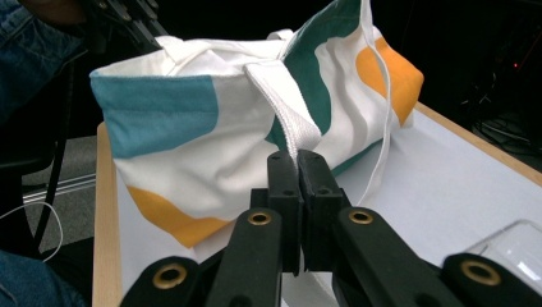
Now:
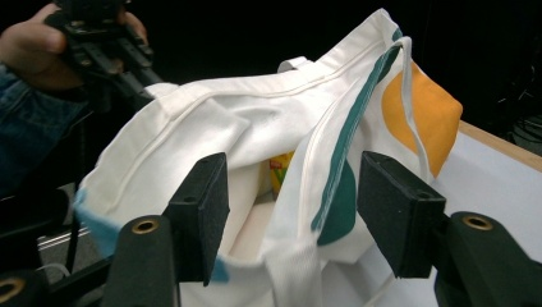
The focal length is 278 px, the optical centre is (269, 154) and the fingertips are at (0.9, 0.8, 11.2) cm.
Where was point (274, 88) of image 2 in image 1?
[263, 51]
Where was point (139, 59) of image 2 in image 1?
[147, 10]
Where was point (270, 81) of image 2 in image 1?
[260, 45]
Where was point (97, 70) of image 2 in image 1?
[112, 14]
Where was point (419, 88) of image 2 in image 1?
[388, 57]
